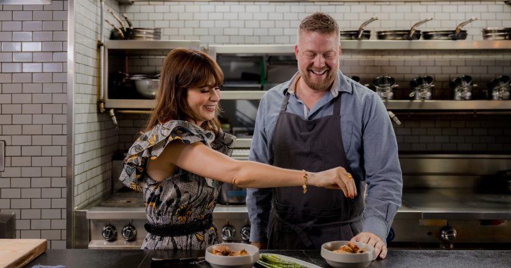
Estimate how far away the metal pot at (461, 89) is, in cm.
419.1
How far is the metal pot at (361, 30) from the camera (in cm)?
400.4
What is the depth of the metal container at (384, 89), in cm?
416.8
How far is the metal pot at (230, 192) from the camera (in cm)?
375.6
